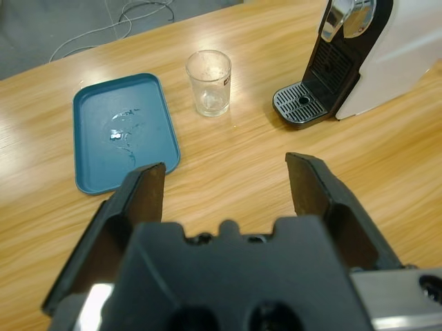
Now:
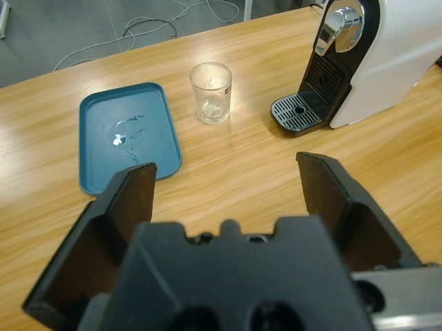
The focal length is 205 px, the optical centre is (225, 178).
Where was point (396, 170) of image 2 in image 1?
[405, 164]
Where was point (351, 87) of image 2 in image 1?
[359, 75]
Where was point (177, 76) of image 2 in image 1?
[174, 65]
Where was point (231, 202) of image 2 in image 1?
[232, 199]
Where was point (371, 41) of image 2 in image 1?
[384, 24]
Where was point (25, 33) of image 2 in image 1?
[20, 22]
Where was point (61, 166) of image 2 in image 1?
[57, 164]
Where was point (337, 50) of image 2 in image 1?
[345, 35]
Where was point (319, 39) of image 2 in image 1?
[326, 23]
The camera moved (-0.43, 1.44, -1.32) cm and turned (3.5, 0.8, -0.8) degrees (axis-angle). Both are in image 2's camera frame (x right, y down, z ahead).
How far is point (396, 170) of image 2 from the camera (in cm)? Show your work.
Same point in image 1: (405, 164)
Lens distortion: small
Corrected for the turn = (405, 164) rotated by (-3.5, -0.8, 0.8) degrees = (400, 179)
Shift in y = 179 - 170 = 9 px, too small to triangulate
Estimated depth ≈ 35.8 cm
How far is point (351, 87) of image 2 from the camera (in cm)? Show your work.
Same point in image 1: (359, 75)
Lens distortion: small
Corrected for the turn = (359, 75) rotated by (-3.5, -0.8, 0.8) degrees = (353, 93)
Shift in y = 93 - 87 = 6 px, too small to triangulate
Estimated depth ≈ 30.7 cm
